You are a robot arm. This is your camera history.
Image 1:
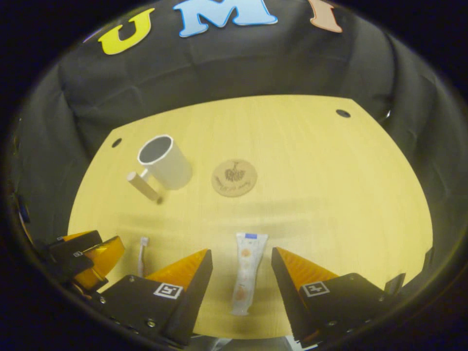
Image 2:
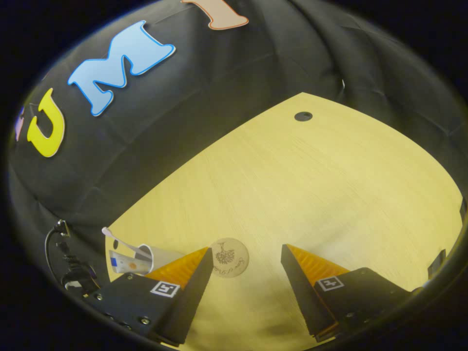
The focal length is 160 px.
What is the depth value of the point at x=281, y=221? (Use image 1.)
9.9 inches.

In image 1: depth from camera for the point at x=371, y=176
Roughly 10.3 inches.

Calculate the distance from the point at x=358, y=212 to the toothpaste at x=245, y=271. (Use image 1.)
Approximately 9.2 inches.

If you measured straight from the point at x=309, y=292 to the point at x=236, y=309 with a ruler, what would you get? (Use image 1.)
The distance is about 7.4 inches.

